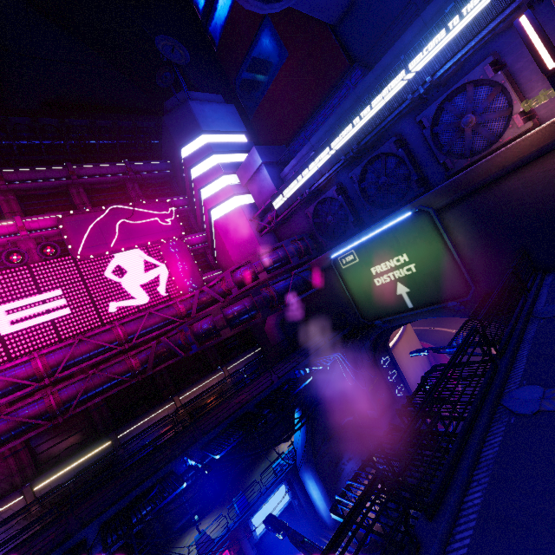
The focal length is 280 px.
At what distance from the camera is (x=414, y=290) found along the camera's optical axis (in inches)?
663

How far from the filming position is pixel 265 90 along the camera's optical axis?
3238 centimetres

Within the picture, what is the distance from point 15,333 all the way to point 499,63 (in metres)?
33.3

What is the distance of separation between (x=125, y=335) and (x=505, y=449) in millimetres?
23294

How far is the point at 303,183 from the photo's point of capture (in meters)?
22.0

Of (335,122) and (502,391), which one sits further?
(335,122)

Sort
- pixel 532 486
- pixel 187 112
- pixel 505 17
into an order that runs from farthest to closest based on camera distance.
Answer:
pixel 187 112 → pixel 505 17 → pixel 532 486

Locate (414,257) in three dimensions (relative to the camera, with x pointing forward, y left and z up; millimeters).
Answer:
(16172, -8010, 1188)

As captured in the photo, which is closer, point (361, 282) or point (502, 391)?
point (502, 391)

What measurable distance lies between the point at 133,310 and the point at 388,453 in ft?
75.1

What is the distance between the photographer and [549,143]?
36.7ft

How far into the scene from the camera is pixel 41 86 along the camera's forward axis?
47.6 metres

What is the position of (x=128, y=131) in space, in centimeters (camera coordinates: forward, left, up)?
(3769, 2020, 1984)

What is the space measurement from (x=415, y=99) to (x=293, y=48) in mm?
19140

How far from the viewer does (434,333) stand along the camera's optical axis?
157 feet

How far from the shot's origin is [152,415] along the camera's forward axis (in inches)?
899

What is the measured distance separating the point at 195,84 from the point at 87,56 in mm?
25837

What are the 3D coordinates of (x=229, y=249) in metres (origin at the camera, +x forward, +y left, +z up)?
(28.84, 5.00, 2.93)

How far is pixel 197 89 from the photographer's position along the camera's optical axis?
37281mm

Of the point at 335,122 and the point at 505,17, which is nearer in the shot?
the point at 505,17

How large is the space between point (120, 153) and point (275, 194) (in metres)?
24.8

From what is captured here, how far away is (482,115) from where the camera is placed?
47.0 feet

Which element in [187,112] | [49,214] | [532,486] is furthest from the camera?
[187,112]
